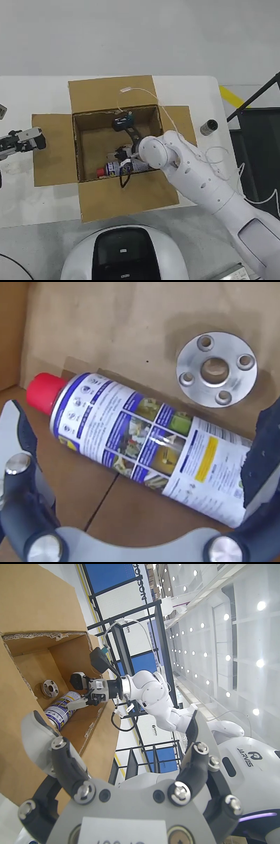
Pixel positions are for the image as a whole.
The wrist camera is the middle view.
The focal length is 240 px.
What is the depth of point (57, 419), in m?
0.172
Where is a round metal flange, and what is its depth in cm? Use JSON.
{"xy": [217, 369], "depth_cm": 17.1}
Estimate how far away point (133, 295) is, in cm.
18.9
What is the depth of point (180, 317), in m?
0.184
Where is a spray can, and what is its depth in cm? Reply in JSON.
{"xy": [145, 439], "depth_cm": 16.1}
